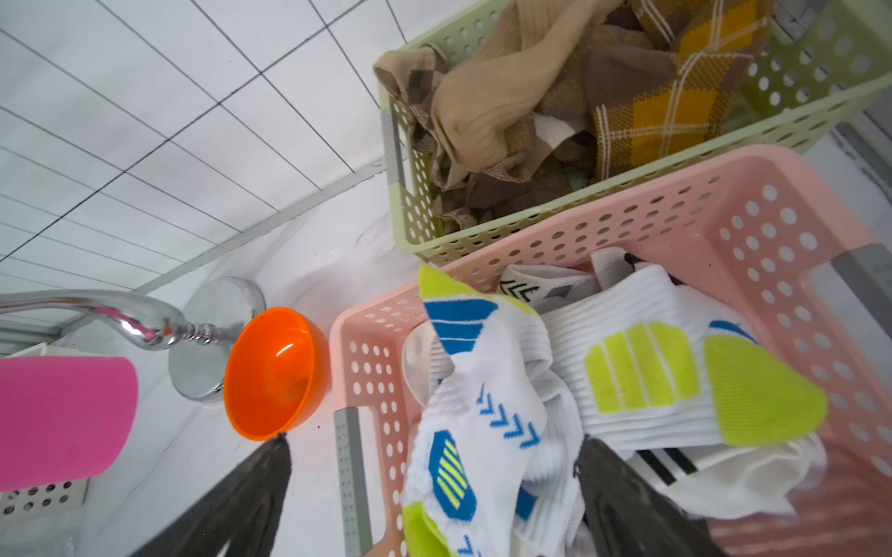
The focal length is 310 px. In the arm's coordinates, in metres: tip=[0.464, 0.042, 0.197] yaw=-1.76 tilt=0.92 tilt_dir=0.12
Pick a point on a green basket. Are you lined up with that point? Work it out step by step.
Green basket: pixel (800, 93)
Going straight down, the gripper lands at: (495, 439)
Offset right in the picture ≈ 0.208 m
Offset up in the picture ≈ 0.195 m
Picture right, in the arm's axes = (cos(yaw), sin(yaw)) = (cos(-1.76), sin(-1.76)) = (-0.188, -0.982)
Picture up, in the arm's axes = (-sin(yaw), cos(yaw)) = (0.982, -0.188)
Move = offset right × picture right + offset up × picture up = 0.208 × (-0.188, -0.982) + 0.195 × (0.982, -0.188) = (0.152, -0.241) m
New position = tip + move = (0.464, 0.042) + (0.152, -0.241) = (0.616, -0.199) m
Length of the move = √(0.152² + (-0.241)²) = 0.285 m
Lined up (within 0.02 m)? 0.285 ≥ 0.02, so no
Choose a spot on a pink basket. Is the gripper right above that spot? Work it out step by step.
Pink basket: pixel (741, 221)
Going straight down, the gripper lands at: (495, 439)
Offset right in the picture ≈ 0.155 m
Offset up in the picture ≈ 0.116 m
Picture right, in the arm's axes = (cos(yaw), sin(yaw)) = (cos(-1.76), sin(-1.76)) = (-0.188, -0.982)
Picture up, in the arm's axes = (-sin(yaw), cos(yaw)) = (0.982, -0.188)
Move = offset right × picture right + offset up × picture up = 0.155 × (-0.188, -0.982) + 0.116 × (0.982, -0.188) = (0.085, -0.174) m
New position = tip + move = (0.464, 0.042) + (0.085, -0.174) = (0.549, -0.132) m
Length of the move = √(0.085² + (-0.174)²) = 0.194 m
Lined up (within 0.02 m)? 0.194 ≥ 0.02, so no
